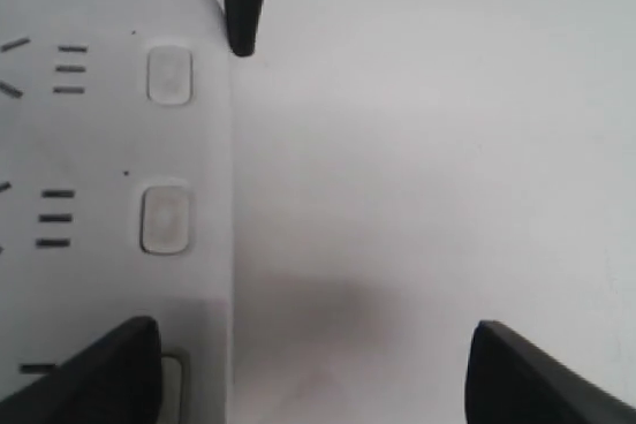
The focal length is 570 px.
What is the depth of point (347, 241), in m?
0.168
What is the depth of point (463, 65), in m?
0.190
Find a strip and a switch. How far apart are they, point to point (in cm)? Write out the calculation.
Strip: pixel (5, 186), depth ≈ 13.3 cm
Switch: pixel (164, 234), depth ≈ 13.3 cm
Difference in the image plane ≈ 3.8 cm
Depth difference = 13.3 − 13.3 = 0.0 cm
Distance = √(difference in the image plane² + depth difference²) = √(3.8² + 0.0²) = 3.8 cm
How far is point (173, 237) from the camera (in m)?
0.134
